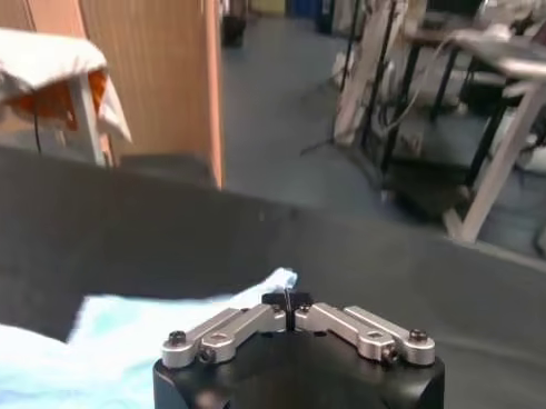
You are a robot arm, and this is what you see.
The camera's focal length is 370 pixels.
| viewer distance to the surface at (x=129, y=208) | 0.4 metres |
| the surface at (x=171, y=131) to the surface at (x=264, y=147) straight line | 0.7 metres |
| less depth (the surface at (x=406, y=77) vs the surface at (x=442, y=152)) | The surface at (x=406, y=77) |
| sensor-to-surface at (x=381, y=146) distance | 2.2 metres |
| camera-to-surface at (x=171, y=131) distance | 1.9 metres |
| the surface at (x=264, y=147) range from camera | 2.5 metres |
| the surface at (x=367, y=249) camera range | 0.4 metres |
